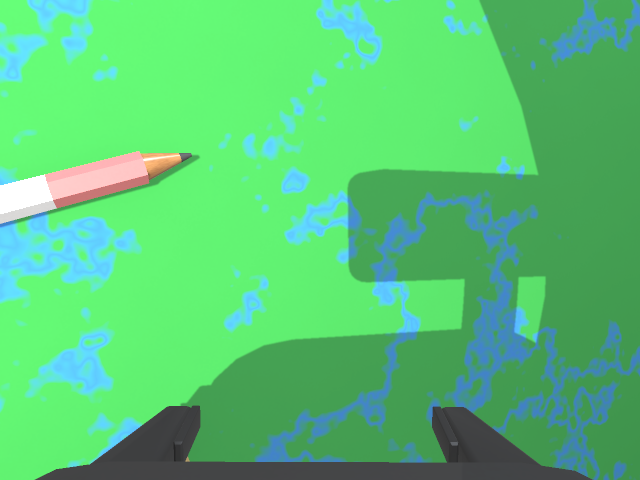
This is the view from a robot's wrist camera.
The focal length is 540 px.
The depth of the spot at pixel (x=618, y=338) exceeds that of the pencil near (x=83, y=183) by 93 millimeters.
Seen from the camera, the spot at pixel (x=490, y=82) lies at a depth of 194 millimeters.
Of the spot at pixel (x=552, y=198) and the spot at pixel (x=220, y=280), the camera is closer to the spot at pixel (x=220, y=280).
The estimated distance from the spot at pixel (x=295, y=92) to the pencil near (x=83, y=183) is 67 millimeters.
